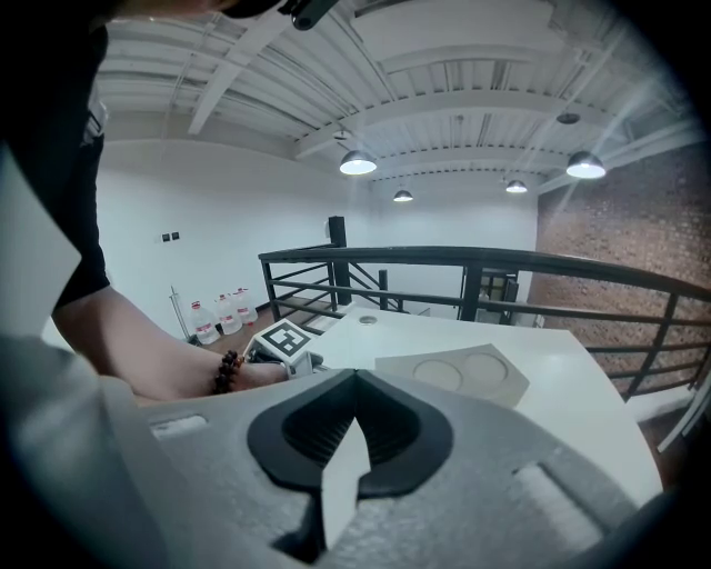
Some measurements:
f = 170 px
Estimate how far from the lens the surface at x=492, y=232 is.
The camera is 456cm from the surface at x=492, y=232.
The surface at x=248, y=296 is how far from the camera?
Somewhere near 229cm.
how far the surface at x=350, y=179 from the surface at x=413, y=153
Estimated: 190cm.
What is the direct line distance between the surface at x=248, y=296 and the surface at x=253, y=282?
30cm
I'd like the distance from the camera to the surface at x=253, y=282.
251cm, roughly.
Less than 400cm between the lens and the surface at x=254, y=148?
Yes
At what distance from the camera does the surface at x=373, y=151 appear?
The camera is 350cm from the surface at x=373, y=151.
